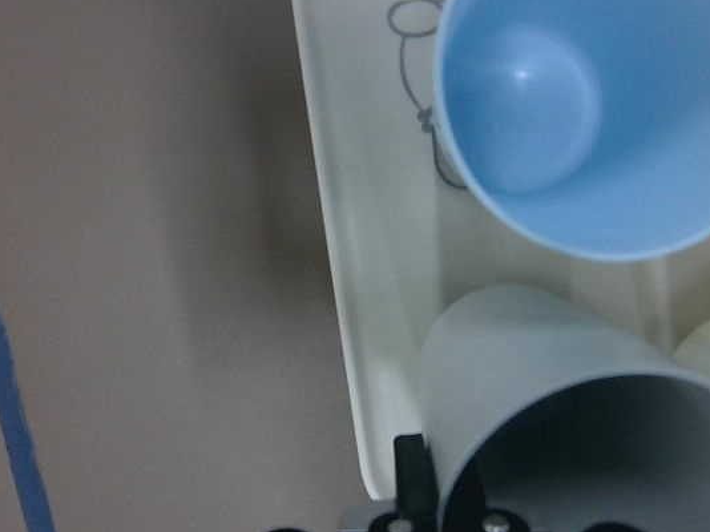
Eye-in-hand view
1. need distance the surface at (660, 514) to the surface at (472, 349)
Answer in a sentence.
Between the surface at (660, 514) and the surface at (472, 349), the distance is 6.3 centimetres.
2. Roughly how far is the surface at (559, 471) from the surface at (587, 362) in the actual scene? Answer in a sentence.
The direct distance between the surface at (559, 471) and the surface at (587, 362) works out to 6.7 centimetres.
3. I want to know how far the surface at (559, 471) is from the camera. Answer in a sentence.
The camera sees the surface at (559, 471) at a depth of 18.7 centimetres.
